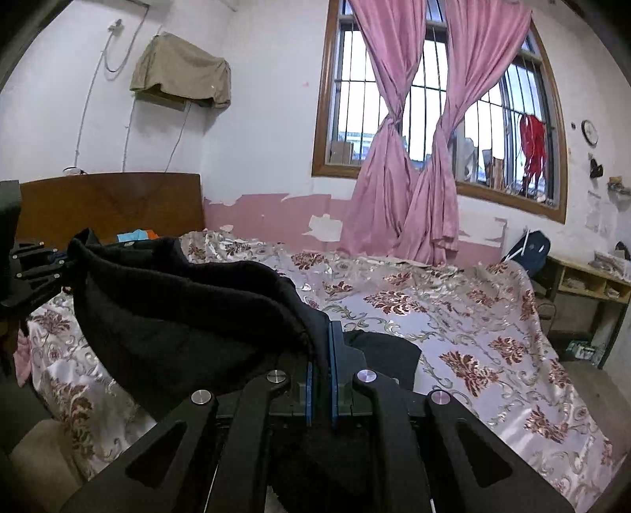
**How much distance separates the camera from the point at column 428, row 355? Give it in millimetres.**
485 mm, roughly.

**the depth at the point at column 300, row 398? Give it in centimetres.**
Close to 6.9 cm.

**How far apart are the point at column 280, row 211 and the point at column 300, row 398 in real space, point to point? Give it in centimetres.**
It comes to 156.8 cm.

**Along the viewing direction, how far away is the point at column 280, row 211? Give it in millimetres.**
Somewhere near 1582 mm.

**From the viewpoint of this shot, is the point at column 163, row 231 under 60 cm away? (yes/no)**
no

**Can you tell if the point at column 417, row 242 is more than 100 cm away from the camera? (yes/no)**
yes

